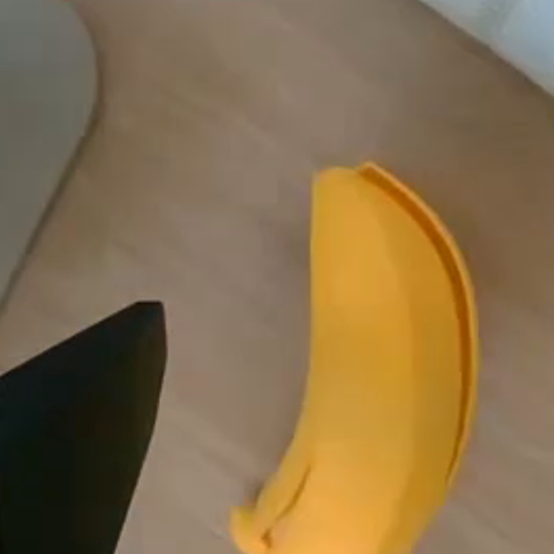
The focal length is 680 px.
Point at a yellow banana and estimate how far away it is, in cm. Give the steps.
Position in the image: (374, 391)
Endpoints: (307, 371), (472, 411)
Size in the image = sqrt((472 - 307)**2 + (411 - 371)**2) = 170 px
Actual size ~ 3.5 cm
Depth = focal length * actual size / size in the image = 680 * 3.5 / 170 = 14.0 cm
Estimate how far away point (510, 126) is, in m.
0.149
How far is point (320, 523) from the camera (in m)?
0.145
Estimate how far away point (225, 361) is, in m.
0.170
